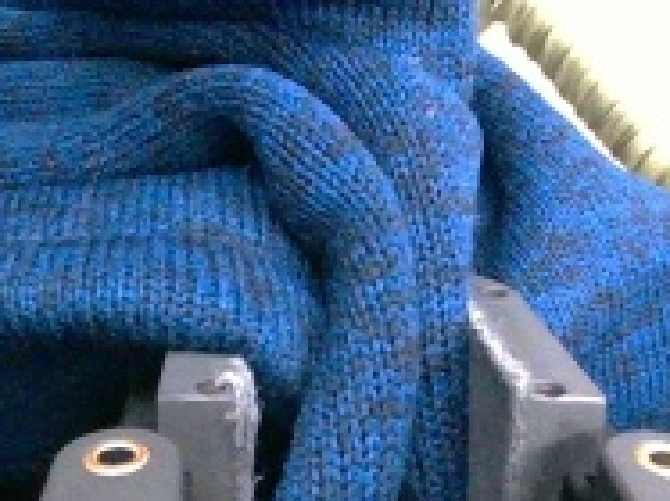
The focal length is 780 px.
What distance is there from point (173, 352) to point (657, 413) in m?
0.075

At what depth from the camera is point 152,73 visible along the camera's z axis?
0.104 metres

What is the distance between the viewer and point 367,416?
0.082 metres

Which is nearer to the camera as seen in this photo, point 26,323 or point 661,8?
point 26,323

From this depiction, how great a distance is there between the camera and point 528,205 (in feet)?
0.425

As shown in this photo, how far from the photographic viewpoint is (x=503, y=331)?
0.090m

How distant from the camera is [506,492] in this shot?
0.080 meters

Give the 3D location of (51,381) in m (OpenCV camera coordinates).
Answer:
(-0.034, 0.016, 0.091)

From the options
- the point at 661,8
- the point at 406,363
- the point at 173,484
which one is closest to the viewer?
the point at 173,484

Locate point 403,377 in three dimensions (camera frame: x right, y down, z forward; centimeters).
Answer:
(0.7, 1.4, 8.5)

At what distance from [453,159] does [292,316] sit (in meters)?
0.029

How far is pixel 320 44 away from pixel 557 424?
0.178ft

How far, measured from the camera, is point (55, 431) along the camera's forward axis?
93 mm

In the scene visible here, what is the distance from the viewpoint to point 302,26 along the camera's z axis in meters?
0.099

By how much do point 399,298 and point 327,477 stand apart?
21mm

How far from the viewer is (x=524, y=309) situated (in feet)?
0.313

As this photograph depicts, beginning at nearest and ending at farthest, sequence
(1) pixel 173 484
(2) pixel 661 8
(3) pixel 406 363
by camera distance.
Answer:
(1) pixel 173 484 < (3) pixel 406 363 < (2) pixel 661 8

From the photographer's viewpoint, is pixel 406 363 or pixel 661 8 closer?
pixel 406 363

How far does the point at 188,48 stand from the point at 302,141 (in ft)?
0.081

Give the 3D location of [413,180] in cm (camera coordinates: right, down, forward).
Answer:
(0.9, -0.8, 9.5)

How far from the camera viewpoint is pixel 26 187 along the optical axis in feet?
0.305

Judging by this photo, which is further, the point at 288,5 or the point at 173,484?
the point at 288,5

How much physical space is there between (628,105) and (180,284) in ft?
0.950
